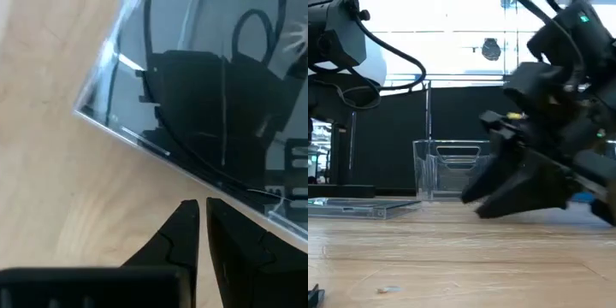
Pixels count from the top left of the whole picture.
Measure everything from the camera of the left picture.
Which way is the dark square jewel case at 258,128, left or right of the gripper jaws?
Right
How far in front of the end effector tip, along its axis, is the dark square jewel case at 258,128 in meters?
Approx. 0.014 m
